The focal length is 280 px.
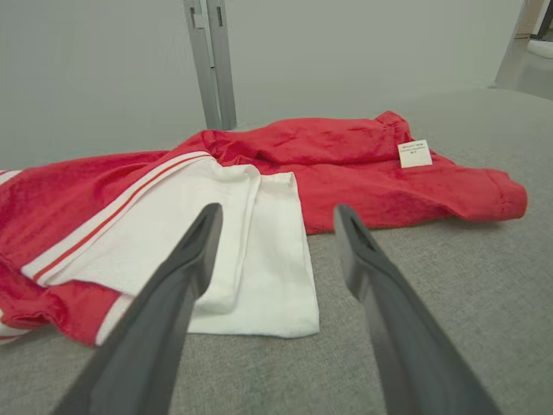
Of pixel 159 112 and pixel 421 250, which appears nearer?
pixel 421 250

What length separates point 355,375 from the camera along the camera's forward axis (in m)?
0.149

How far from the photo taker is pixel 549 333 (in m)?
0.166

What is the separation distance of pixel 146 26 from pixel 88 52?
0.122 meters

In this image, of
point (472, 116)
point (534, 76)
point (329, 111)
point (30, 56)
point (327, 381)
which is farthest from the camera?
point (534, 76)

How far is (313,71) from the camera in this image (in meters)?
0.713

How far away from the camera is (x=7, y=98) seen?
1.654 ft

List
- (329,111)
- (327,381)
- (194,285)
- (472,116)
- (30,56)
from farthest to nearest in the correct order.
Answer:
1. (329,111)
2. (30,56)
3. (472,116)
4. (327,381)
5. (194,285)

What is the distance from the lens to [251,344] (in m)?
0.160

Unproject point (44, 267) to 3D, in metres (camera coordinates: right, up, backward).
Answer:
(-0.147, -0.038, -0.172)

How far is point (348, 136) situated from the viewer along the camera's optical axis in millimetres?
289

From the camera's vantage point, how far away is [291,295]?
0.572 feet

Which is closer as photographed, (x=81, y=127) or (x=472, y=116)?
(x=472, y=116)

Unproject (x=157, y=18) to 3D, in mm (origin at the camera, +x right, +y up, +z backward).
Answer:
(-234, 372, -526)

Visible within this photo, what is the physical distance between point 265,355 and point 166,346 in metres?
0.108

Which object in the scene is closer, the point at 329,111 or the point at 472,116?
the point at 472,116

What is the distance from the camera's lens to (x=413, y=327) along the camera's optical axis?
0.067 meters

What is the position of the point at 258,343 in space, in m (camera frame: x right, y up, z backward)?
(-0.010, -0.077, -0.160)

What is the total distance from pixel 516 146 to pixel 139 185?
0.416 m

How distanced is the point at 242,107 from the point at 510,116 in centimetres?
53.4

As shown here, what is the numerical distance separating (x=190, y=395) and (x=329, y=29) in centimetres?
76.2

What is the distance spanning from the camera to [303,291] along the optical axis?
175mm
